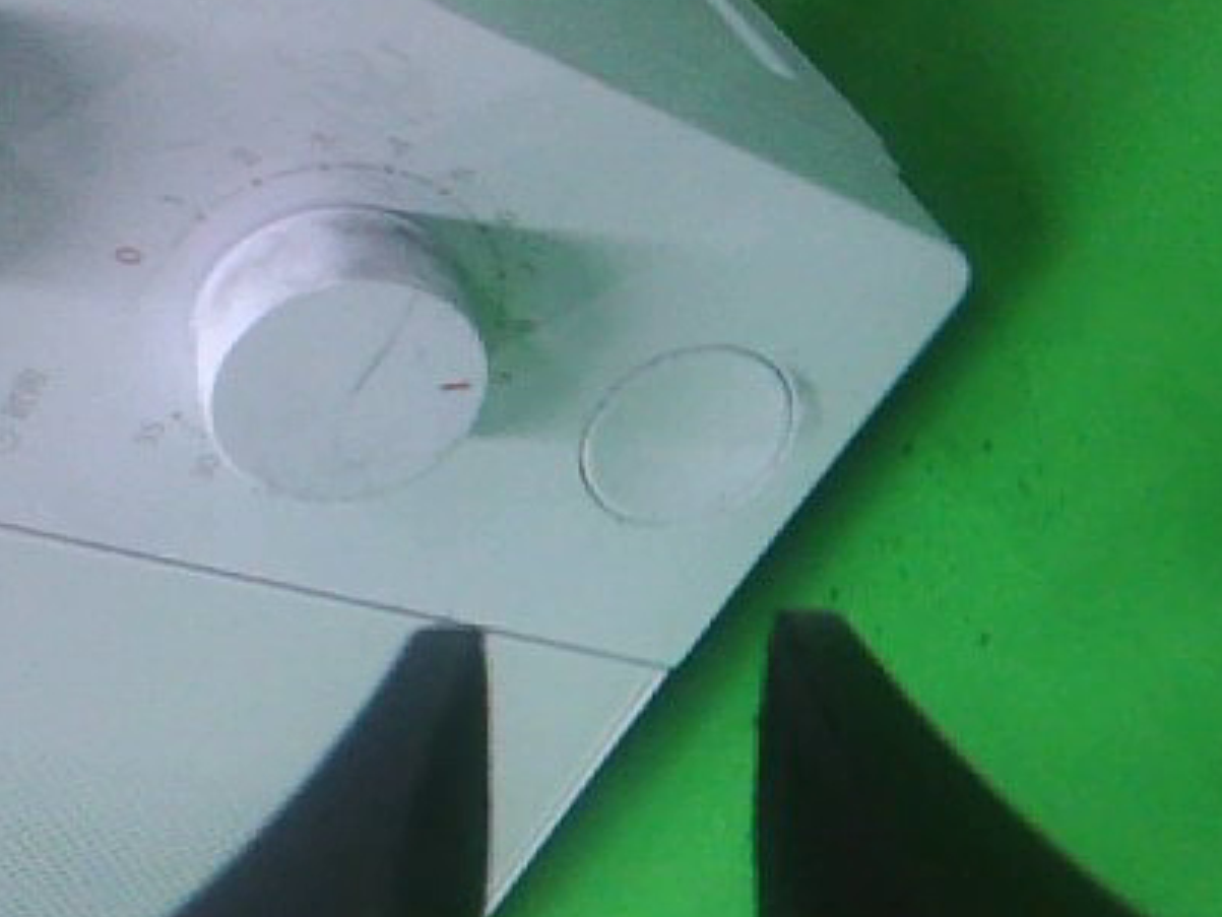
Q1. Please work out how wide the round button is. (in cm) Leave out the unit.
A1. 3.4

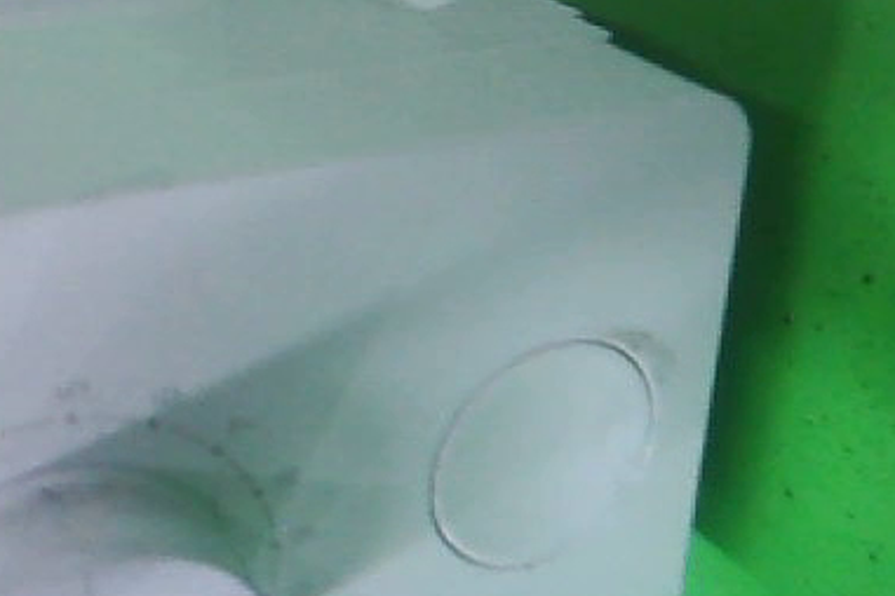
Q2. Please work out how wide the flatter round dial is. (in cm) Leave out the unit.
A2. 3.3

